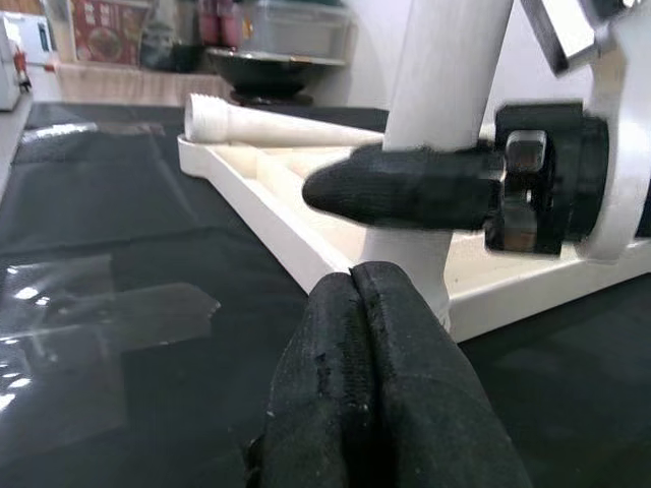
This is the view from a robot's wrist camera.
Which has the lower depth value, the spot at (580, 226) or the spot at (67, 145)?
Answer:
spot at (580, 226)
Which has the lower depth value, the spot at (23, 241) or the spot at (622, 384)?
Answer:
spot at (622, 384)
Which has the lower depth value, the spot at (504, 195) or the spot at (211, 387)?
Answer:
spot at (504, 195)
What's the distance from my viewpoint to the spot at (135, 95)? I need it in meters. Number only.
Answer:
1.272
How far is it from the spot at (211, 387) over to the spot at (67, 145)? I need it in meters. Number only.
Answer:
0.423
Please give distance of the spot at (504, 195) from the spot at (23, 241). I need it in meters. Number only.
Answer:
0.306
